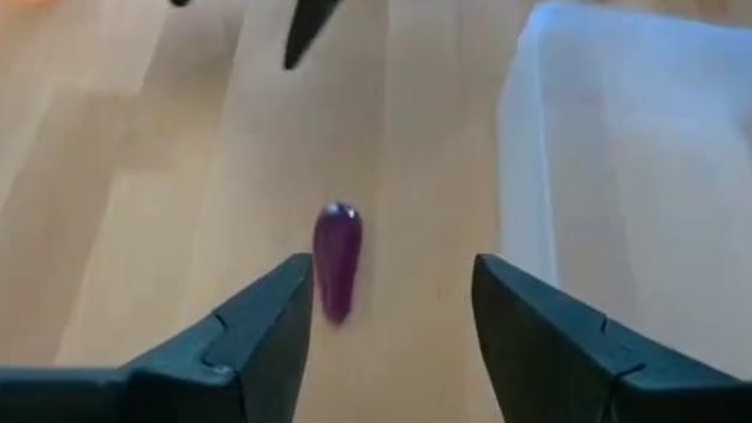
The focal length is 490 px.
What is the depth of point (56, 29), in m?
0.29
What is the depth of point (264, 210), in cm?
25.5
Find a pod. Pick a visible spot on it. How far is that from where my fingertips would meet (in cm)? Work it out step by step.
Where the fingertips would meet: at (395, 277), depth ≈ 11.0 cm
Pod: at (337, 261), depth ≈ 22.9 cm
Forward = object depth - fingertip depth = 22.9 - 11.0 = 11.9 cm
Right of the fingertips ≈ -1.6 cm
Down from the fingertips ≈ 1.3 cm
Straight-line distance = sqrt(forward^2 + right^2 + down^2) = sqrt(11.9^2 + (-1.6)^2 + 1.3^2) = 12.1 cm
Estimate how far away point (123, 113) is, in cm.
27.2
